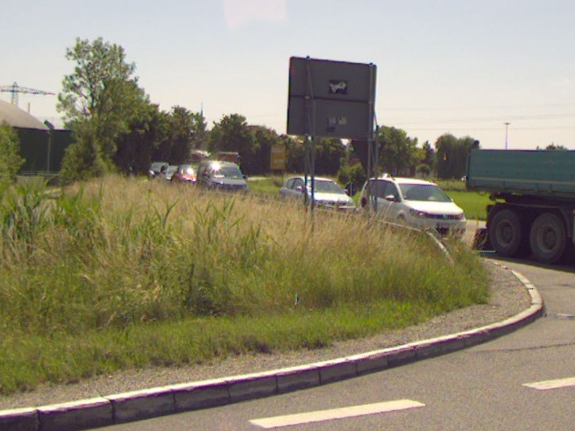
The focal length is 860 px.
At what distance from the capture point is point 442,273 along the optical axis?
1194 centimetres

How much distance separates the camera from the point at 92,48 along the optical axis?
63476 millimetres

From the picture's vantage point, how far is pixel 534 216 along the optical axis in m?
19.0

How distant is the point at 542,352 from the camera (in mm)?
8739

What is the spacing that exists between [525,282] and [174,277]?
655cm

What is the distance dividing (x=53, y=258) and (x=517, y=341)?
5.08 metres

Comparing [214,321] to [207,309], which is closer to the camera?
[214,321]

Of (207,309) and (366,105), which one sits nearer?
(207,309)

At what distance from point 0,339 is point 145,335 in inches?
48.7

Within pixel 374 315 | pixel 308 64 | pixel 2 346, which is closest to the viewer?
pixel 2 346

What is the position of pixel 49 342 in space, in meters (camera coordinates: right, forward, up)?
(-1.87, 6.76, -0.96)

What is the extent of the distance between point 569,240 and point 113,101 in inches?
2105

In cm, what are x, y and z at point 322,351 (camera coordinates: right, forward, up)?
(32, 786, -119)

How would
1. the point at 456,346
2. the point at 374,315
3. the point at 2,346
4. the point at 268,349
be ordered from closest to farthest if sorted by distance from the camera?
the point at 2,346 → the point at 268,349 → the point at 456,346 → the point at 374,315

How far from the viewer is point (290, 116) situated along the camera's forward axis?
1848cm

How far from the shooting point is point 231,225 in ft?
43.1

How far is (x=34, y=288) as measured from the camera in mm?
8691

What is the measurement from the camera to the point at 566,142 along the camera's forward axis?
18.0m

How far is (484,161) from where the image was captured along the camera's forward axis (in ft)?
66.9

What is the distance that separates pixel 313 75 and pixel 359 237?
19.9 feet

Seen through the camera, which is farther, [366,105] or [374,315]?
[366,105]

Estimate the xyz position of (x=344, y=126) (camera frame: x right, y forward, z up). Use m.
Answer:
(1.24, 18.88, 1.87)

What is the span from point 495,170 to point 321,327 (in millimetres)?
12287
